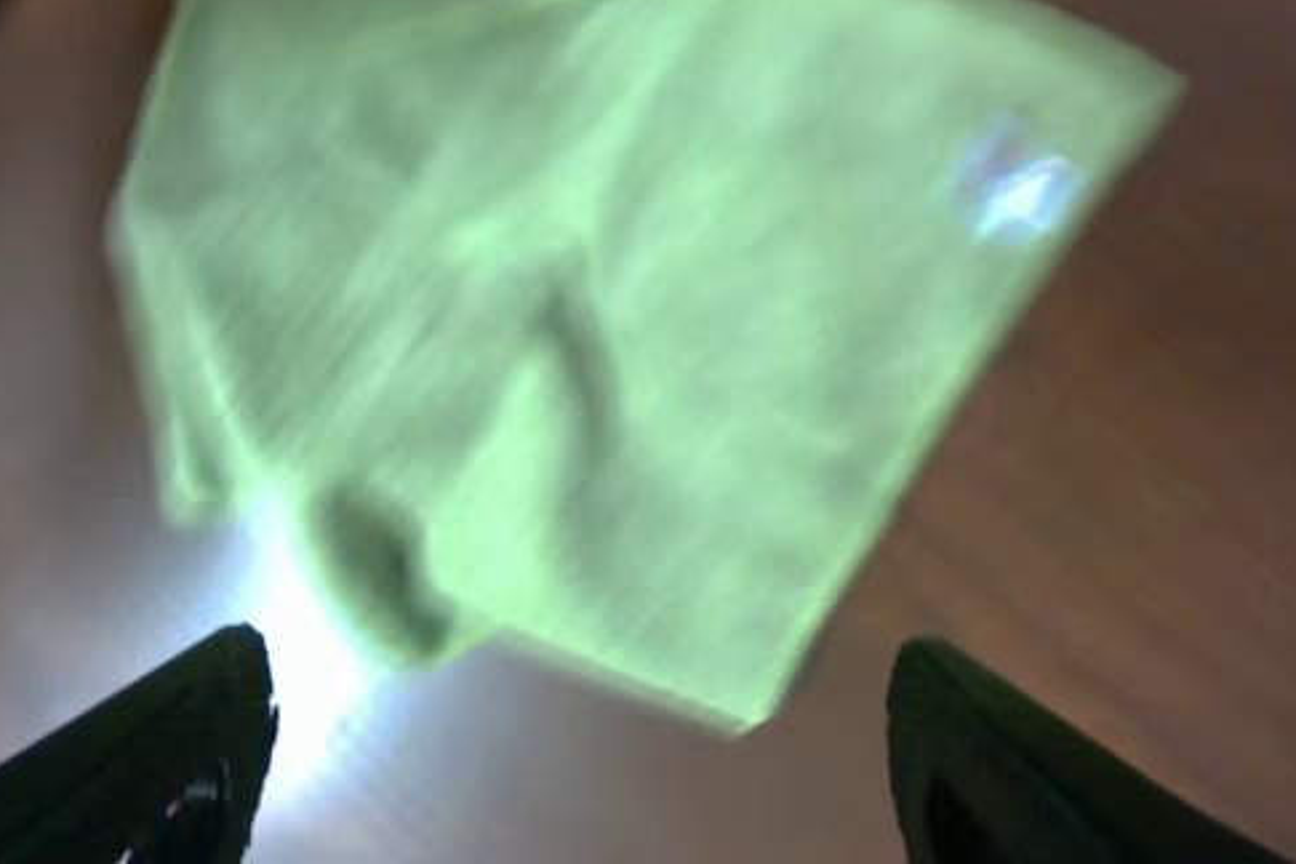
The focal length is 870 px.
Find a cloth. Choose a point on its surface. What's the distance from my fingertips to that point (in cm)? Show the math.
Where the fingertips would meet: pixel (571, 698), depth ~ 9.5 cm
Cloth: pixel (614, 185), depth ~ 28.5 cm
Forward = object depth - fingertip depth = 28.5 - 9.5 = 19.0 cm
Right of the fingertips ~ 1.4 cm
Down from the fingertips ~ -9.9 cm
Total distance = sqrt(forward**2 + right**2 + down**2) = sqrt(19.0**2 + 1.4**2 + (-9.9)**2) = 21.5 cm
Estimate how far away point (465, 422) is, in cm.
29.6
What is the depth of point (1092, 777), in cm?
6.4
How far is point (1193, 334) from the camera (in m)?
0.26
